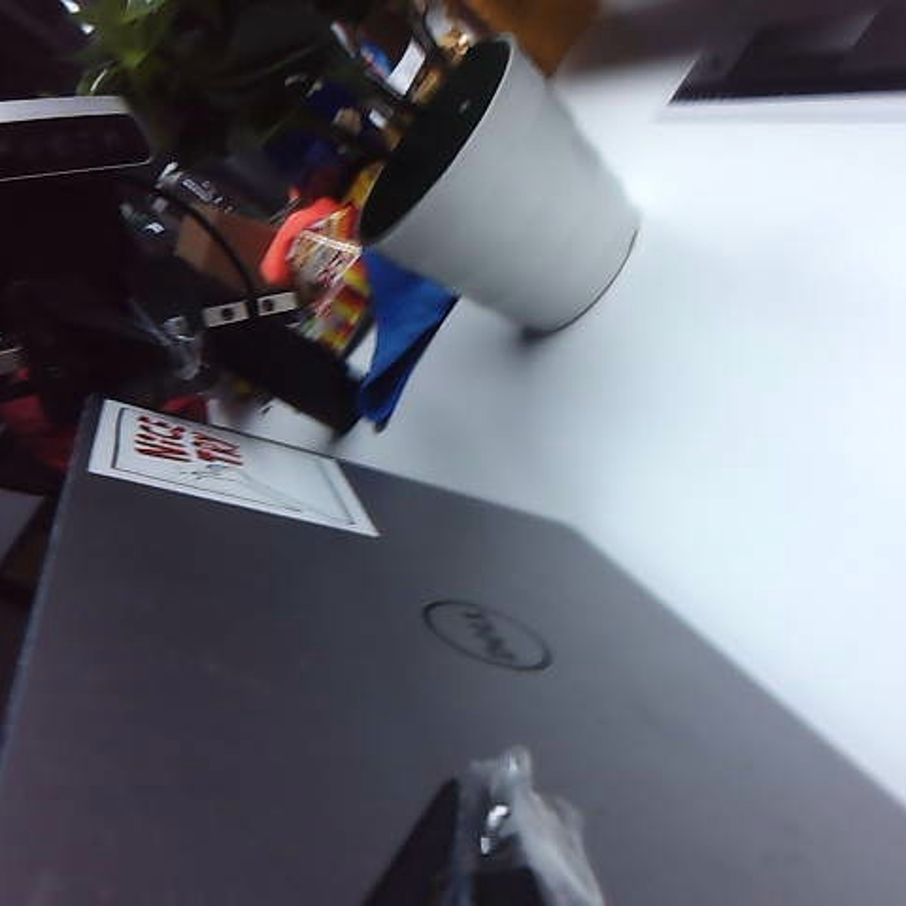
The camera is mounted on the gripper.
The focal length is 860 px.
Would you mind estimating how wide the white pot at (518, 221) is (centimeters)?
Something like 16.5 cm.
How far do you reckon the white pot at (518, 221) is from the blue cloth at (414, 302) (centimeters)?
Straight line: 32.4 cm.
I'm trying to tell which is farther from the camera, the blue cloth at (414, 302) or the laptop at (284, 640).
My answer is the blue cloth.
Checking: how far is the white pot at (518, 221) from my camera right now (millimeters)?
Maybe 508 mm.
